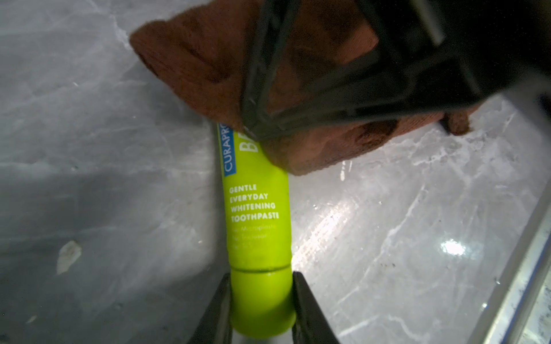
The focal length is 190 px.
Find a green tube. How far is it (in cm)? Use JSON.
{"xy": [255, 182], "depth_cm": 8.9}
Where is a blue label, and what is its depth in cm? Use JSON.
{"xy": [226, 133], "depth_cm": 9.4}
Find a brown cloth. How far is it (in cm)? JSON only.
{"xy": [192, 49], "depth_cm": 9.3}
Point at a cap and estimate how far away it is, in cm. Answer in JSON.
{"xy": [263, 307], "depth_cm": 8.1}
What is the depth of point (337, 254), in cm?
11.0
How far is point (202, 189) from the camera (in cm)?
10.2
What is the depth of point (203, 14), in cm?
9.2
